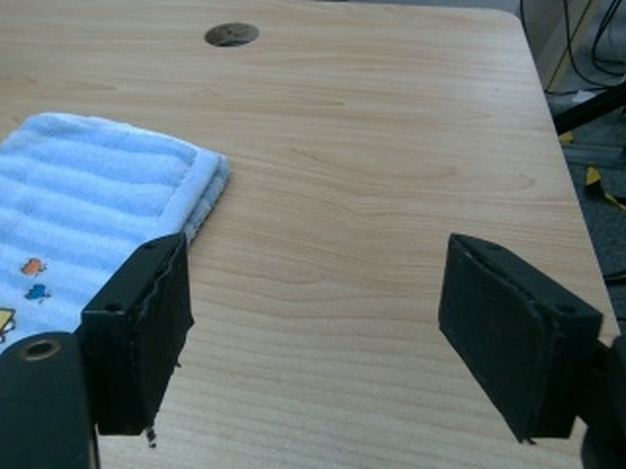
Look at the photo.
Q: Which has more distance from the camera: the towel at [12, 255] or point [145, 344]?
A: towel at [12, 255]
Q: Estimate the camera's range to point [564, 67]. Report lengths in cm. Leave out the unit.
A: 133.4
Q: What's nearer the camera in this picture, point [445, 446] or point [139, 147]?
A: point [445, 446]
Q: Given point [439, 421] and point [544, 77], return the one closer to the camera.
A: point [439, 421]
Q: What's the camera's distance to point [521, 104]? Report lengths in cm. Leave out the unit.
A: 29.8
